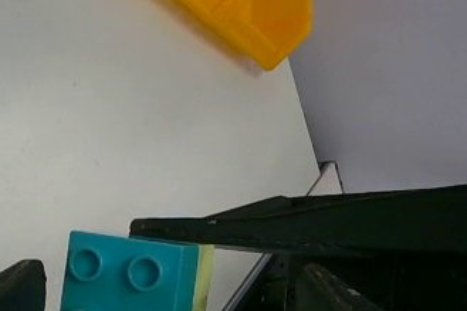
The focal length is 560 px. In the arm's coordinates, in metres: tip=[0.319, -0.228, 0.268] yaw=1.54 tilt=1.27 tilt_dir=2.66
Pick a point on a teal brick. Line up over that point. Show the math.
Teal brick: pixel (115, 298)
Going straight down, the gripper lands at: (167, 273)
Gap right in the picture ~ -0.016 m
Gap up in the picture ~ -0.006 m
Picture right, in the arm's axes = (cos(yaw), sin(yaw)) = (cos(1.54), sin(1.54)) = (0.031, 1.000)
Picture up, in the arm's axes = (-sin(yaw), cos(yaw)) = (-1.000, 0.031)
Move = gap right * picture right + gap up * picture up = -0.016 * (0.031, 1.000) + (-0.006) * (-1.000, 0.031) = (0.006, -0.016) m
Target = tip + move = (0.319, -0.228) + (0.006, -0.016) = (0.325, -0.244) m
Length of the move = sqrt(0.006**2 + (-0.016)**2) = 0.017 m
Already lined up (within 0.02 m)? 0.017 < 0.02, so yes
